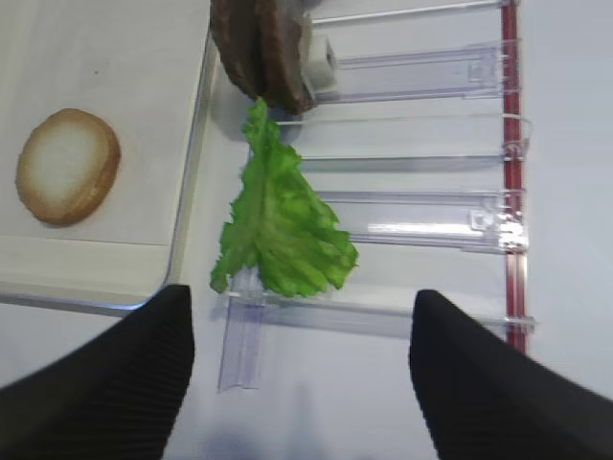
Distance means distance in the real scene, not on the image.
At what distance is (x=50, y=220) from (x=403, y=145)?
28.4 cm

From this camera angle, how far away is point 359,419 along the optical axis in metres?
0.28

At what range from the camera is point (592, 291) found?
0.868 ft

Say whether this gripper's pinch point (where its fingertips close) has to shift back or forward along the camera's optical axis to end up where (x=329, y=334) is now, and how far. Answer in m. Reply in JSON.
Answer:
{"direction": "forward", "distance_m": 0.179}

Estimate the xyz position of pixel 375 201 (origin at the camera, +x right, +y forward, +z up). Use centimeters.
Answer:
(4.5, 31.7, 0.9)

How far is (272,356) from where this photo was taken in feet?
1.01

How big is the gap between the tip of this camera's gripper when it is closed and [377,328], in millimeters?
183

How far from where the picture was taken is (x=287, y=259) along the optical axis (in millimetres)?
283

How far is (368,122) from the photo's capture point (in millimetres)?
335

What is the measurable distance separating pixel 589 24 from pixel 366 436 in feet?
0.98

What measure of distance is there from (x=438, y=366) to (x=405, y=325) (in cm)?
19.4

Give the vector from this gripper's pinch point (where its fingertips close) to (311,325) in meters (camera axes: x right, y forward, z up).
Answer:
(0.002, 0.184, -0.047)

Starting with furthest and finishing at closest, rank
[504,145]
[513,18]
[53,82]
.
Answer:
1. [53,82]
2. [513,18]
3. [504,145]

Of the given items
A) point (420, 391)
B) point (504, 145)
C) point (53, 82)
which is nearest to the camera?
point (420, 391)

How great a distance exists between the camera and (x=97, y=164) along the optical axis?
0.38 metres

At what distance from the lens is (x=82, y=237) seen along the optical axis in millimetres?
380

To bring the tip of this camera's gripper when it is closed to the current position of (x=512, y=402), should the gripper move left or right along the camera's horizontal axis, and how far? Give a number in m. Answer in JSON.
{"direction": "right", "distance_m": 0.030}

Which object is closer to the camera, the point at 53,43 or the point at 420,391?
the point at 420,391

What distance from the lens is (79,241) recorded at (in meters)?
0.38

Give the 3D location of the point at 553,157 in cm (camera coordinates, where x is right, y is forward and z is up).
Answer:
(15.1, 29.1, 3.6)

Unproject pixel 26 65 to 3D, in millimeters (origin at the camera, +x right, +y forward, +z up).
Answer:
(-272, 453, 144)

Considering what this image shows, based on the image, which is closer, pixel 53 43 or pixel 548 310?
pixel 548 310

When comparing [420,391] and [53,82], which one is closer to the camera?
[420,391]

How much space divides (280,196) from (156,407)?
16.3 cm

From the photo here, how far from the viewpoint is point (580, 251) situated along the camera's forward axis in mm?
272

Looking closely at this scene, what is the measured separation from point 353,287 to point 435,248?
5.8 centimetres

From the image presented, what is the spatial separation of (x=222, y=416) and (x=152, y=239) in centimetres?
14.0
